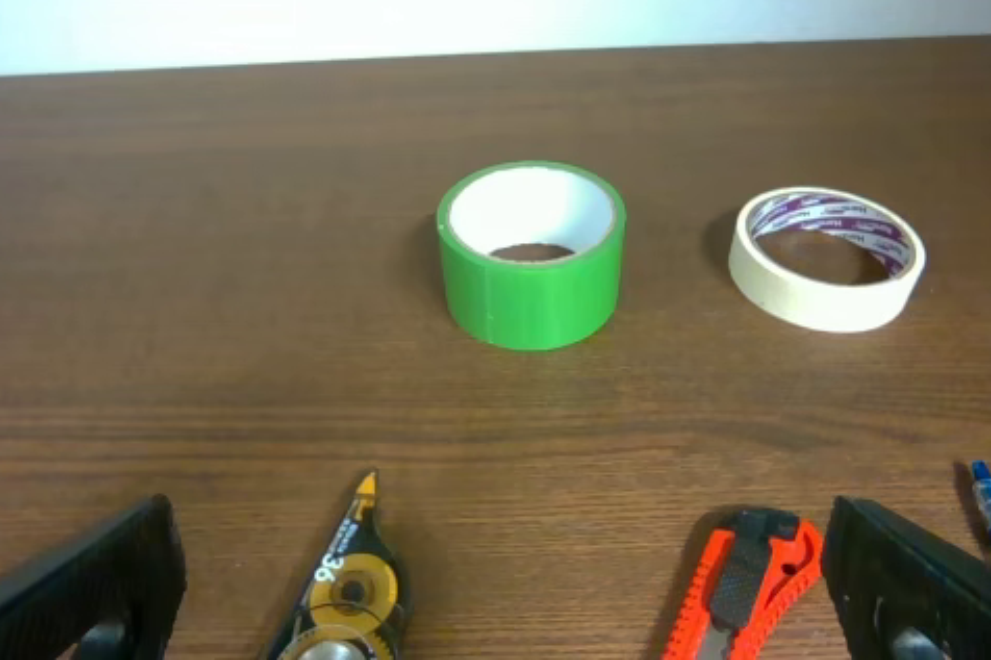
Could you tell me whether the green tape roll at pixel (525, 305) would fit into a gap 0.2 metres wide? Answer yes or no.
yes
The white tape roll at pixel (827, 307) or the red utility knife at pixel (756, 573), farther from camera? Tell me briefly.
My answer is the white tape roll.
